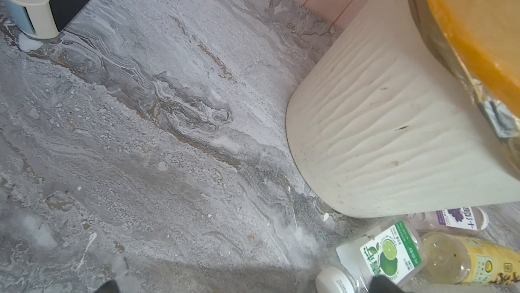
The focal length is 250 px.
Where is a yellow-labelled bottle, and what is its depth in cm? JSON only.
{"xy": [466, 260], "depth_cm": 32.7}
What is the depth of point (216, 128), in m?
0.315
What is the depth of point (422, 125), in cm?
19.7
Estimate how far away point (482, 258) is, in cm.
34.2
